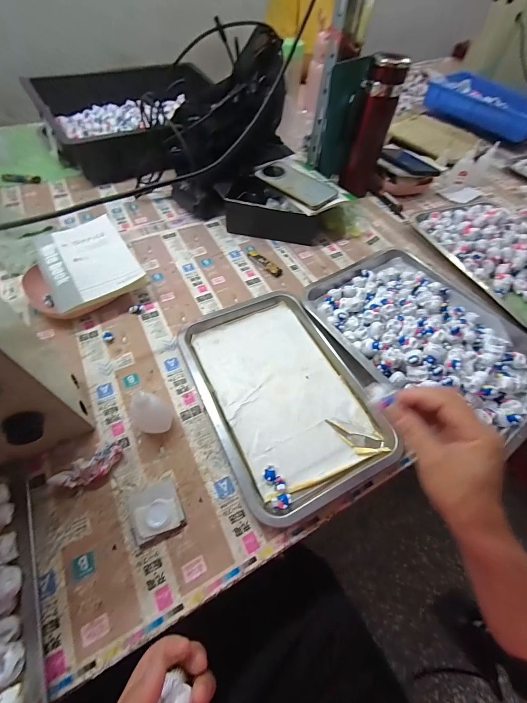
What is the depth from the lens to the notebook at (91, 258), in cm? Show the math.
Opposite edges: (47, 285), (133, 254)
True span across the line of sight ≈ 16.0 cm
Apparent span = √((133 − 47)² + (285 − 254)²) = 91 px
Focal length ≈ 300 px
Distance = focal length × true span ÷ apparent span = 300 × 16.0 ÷ 91 = 52.7 cm
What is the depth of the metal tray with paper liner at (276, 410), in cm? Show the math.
Opposite edges: (225, 309), (337, 498)
True span across the line of sight ≈ 31.2 cm
Apparent span = √((337 − 225)² + (498 − 309)²) = 220 px
Distance = focal length × true span ÷ apparent span = 300 × 31.2 ÷ 220 = 42.5 cm
